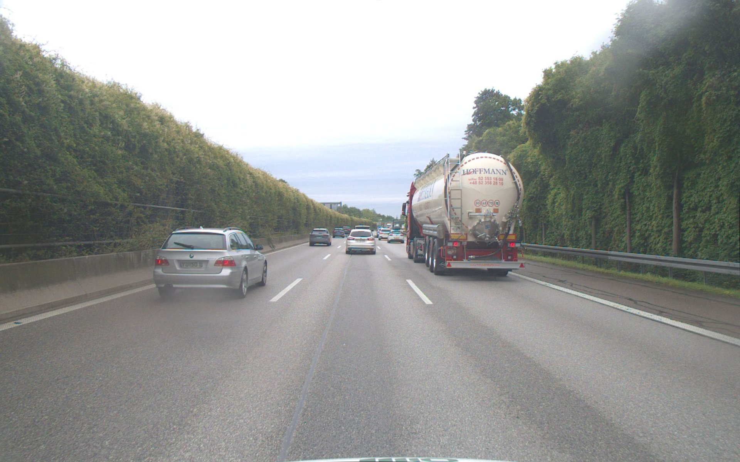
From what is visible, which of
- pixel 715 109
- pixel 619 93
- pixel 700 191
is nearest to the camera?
pixel 715 109

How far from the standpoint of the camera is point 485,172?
58.4ft

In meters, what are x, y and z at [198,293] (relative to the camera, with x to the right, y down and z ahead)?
(-3.19, 1.14, 11.17)

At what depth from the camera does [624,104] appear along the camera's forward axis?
23853 mm

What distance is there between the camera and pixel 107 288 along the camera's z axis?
14.0m

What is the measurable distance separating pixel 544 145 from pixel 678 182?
34.3ft

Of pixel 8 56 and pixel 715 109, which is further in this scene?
pixel 715 109

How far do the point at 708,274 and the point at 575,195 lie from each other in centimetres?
1407

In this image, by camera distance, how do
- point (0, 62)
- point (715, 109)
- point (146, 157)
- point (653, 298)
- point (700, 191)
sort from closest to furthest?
point (0, 62) < point (653, 298) < point (715, 109) < point (146, 157) < point (700, 191)

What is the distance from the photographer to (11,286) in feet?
34.5

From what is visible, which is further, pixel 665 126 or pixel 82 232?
pixel 665 126

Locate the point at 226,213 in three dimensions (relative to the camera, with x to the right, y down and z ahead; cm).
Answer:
(-716, -63, 2969)

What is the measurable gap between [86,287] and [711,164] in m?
19.4

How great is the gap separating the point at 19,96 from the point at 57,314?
12.5ft

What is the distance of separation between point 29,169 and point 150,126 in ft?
21.0

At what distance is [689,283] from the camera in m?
17.5

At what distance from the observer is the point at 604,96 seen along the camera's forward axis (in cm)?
2843

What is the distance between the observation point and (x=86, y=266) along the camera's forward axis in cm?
1337

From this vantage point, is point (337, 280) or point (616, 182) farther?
point (616, 182)

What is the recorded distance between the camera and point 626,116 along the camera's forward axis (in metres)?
25.1

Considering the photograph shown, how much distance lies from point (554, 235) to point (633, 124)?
13.4m

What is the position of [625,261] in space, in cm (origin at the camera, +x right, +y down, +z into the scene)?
(1027, 135, 2560)

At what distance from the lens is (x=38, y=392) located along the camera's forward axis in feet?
18.8
